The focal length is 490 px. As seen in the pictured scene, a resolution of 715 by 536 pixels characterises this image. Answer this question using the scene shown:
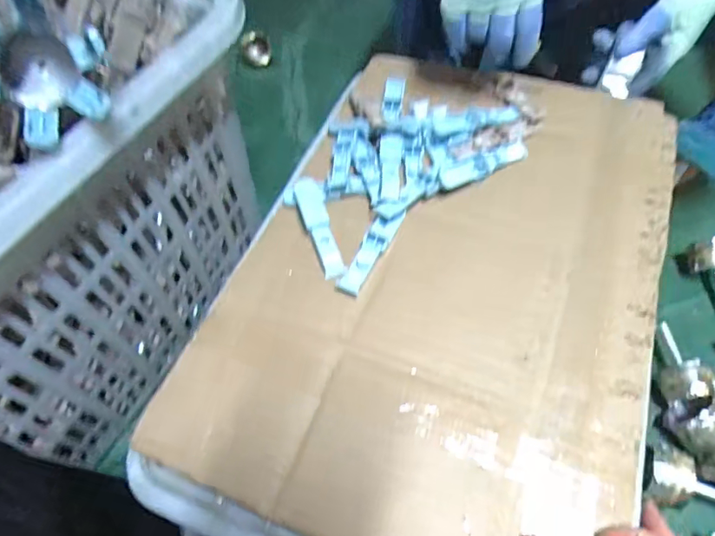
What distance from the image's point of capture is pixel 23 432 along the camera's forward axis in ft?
1.56

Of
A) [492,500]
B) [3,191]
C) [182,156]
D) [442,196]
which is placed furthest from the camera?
[182,156]

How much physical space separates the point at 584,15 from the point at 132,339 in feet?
2.39

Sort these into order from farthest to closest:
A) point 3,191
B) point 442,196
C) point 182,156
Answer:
point 182,156, point 442,196, point 3,191

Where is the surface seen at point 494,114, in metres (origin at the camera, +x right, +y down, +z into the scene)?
(0.139, -0.156, 0.495)

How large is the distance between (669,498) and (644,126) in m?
0.40

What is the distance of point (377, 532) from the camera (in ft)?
1.03

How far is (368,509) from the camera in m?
0.32

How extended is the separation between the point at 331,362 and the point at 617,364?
217 mm

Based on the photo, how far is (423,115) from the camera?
510 mm

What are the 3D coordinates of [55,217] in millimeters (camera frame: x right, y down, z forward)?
(-236, -40, 382)

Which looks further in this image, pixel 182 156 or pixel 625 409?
pixel 182 156

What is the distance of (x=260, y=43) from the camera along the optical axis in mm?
1055

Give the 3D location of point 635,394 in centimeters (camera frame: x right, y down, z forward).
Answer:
(20.3, 9.2, 35.6)

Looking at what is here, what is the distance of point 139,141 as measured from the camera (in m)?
0.45

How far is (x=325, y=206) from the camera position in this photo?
440 millimetres

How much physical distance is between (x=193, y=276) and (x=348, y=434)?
375mm

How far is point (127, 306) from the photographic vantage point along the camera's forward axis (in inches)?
20.78

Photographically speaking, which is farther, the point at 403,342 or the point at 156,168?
the point at 156,168

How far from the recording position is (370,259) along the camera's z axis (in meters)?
0.41

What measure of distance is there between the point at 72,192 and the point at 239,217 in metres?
0.30

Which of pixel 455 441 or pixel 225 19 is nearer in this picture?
pixel 455 441

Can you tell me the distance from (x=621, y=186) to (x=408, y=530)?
354 mm
